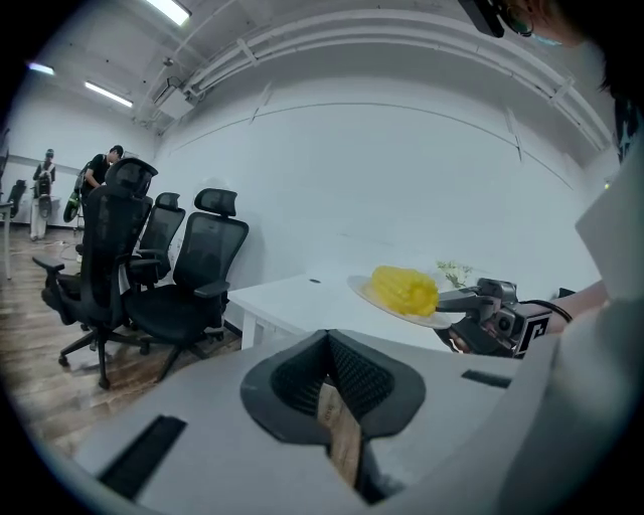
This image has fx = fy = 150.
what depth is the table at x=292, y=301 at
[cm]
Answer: The table at x=292, y=301 sits about 51.9 cm away.
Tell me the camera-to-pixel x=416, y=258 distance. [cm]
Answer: Around 82.1 cm.
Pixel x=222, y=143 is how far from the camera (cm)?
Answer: Approximately 136.9 cm.
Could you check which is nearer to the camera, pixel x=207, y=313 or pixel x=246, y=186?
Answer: Pixel x=207, y=313, it seems.
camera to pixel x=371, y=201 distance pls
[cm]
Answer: 89.9 cm or so.
